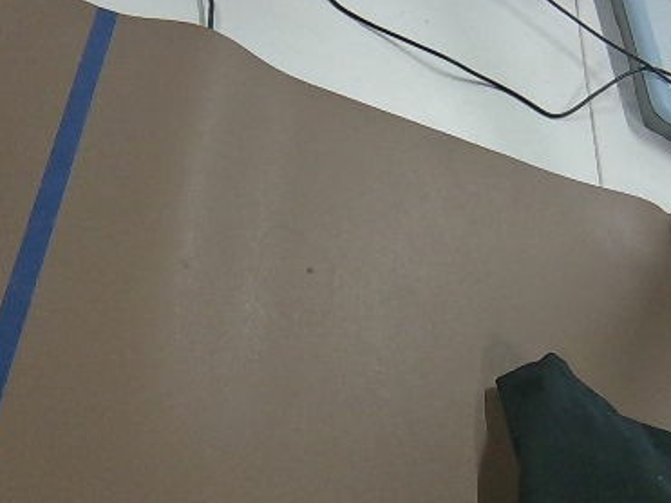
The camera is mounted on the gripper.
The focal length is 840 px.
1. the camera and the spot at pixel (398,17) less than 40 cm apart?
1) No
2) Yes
1) No
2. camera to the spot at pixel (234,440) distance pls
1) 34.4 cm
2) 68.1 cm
1) 34.4 cm
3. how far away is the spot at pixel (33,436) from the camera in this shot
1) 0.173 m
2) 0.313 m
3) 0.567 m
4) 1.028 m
2) 0.313 m
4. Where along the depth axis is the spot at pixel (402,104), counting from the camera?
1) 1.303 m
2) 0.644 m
2) 0.644 m
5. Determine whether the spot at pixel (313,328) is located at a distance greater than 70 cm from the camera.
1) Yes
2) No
2) No
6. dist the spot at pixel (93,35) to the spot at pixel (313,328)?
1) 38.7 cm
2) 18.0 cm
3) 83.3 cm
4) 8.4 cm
2) 18.0 cm
